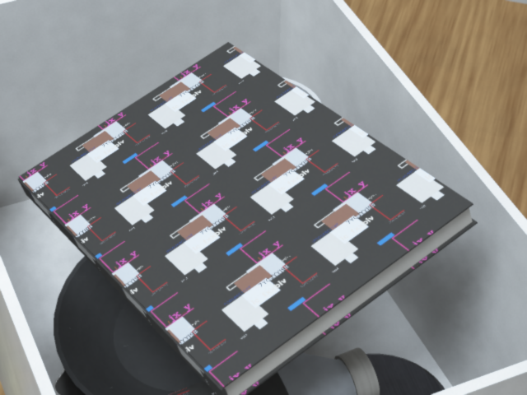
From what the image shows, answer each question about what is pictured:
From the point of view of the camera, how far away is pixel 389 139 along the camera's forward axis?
0.765 meters

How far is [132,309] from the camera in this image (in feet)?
2.611

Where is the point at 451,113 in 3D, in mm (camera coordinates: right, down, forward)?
(145, -64, 973)

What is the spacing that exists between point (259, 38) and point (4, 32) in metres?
0.184

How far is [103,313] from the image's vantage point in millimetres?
790

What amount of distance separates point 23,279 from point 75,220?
16.2cm

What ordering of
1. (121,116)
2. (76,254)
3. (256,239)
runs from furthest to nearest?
(76,254) → (121,116) → (256,239)

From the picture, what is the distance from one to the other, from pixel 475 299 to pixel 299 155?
13.4 cm

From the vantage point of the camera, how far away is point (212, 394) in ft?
2.171

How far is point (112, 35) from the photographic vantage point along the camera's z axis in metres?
0.830

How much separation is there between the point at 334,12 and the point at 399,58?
243 mm

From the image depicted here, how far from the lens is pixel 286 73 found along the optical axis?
2.947 feet

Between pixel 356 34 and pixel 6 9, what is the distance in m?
0.217

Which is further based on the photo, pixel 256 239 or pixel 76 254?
pixel 76 254

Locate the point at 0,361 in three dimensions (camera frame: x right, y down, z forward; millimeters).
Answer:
(-154, 96, 736)

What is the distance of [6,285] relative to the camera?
0.609 m

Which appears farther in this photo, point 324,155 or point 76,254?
point 76,254

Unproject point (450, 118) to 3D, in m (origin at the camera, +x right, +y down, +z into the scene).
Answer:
(0.144, -0.060, 0.968)

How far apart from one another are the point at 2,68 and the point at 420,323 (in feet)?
1.027

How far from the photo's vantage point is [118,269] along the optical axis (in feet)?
2.142

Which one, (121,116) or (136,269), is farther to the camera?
(121,116)

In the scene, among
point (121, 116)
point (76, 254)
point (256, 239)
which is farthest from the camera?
point (76, 254)

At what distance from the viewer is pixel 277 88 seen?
0.729 meters
